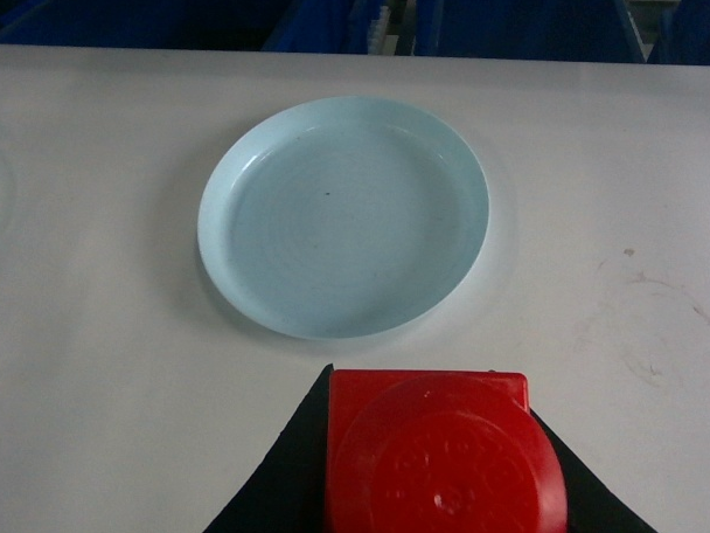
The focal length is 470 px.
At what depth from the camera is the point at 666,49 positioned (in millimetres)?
695

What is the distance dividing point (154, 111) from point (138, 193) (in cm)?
8.1

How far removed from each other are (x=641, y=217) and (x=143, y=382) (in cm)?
31.9

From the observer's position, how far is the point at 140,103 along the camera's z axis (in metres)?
0.38

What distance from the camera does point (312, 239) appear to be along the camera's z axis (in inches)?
11.94

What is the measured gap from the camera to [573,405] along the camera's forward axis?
0.24m

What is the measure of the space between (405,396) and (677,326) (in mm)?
256

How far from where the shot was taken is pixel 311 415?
0.08 m

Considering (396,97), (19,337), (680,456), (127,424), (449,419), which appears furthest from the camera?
(396,97)

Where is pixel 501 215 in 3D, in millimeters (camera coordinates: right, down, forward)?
(95, -33, 301)

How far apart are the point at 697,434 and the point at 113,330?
0.33 metres

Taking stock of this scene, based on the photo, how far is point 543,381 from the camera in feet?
0.81

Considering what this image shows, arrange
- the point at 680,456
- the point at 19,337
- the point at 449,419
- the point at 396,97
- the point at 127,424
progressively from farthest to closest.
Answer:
1. the point at 396,97
2. the point at 19,337
3. the point at 127,424
4. the point at 680,456
5. the point at 449,419

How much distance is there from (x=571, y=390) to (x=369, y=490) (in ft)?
0.72

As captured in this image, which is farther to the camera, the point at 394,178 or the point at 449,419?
the point at 394,178

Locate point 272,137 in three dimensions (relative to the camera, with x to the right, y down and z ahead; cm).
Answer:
(-5.8, -9.1, 33.6)

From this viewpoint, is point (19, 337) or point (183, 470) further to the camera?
point (19, 337)

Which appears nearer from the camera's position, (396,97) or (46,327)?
(46,327)

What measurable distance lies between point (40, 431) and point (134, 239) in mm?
127

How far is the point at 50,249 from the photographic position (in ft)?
1.06

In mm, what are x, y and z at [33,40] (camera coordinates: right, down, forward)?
(-392, -276, 588)

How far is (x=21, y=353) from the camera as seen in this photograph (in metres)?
0.29

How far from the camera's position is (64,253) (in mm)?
320
